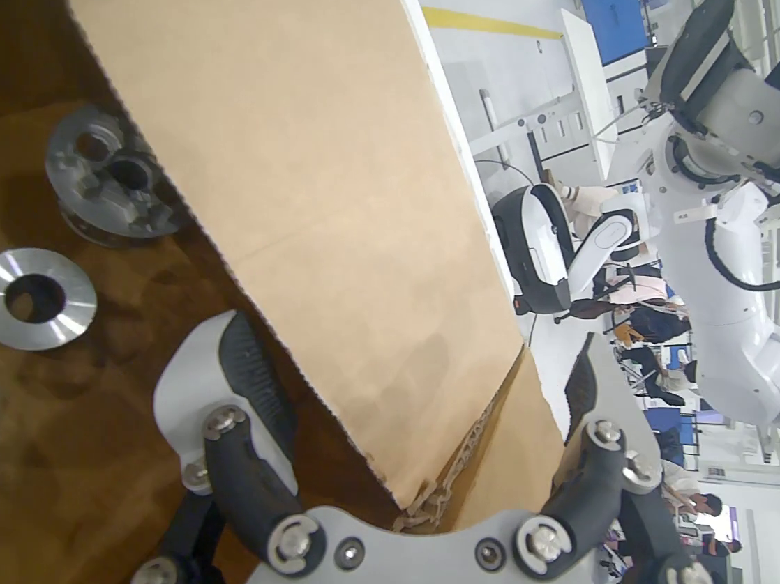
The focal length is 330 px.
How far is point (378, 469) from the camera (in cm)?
11.9
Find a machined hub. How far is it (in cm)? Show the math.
Position in the image: (107, 185)
Endpoints: (77, 110), (133, 241)
Apparent size = sqrt((133 - 77)^2 + (241 - 110)^2) = 142 px
Physical size ≈ 5.7 cm
Distance = focal length * physical size / apparent size = 330 * 5.7 / 142 = 13.2 cm
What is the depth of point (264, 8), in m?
0.090
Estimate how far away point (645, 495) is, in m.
0.078
